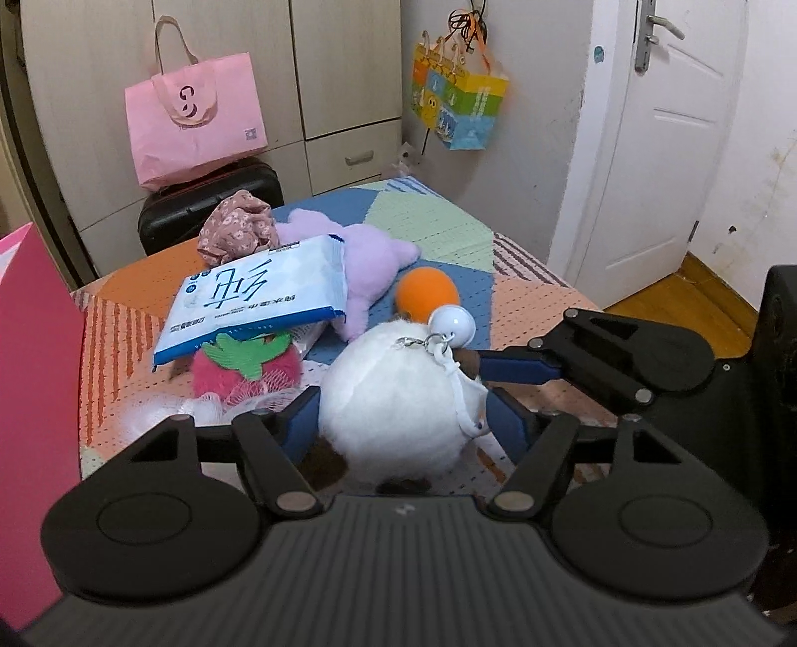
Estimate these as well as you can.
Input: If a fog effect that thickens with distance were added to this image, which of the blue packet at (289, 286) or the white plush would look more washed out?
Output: the blue packet
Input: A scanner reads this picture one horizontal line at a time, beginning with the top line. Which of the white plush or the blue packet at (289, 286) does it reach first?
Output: the blue packet
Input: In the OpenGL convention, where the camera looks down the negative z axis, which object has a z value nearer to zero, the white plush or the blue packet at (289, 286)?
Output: the white plush
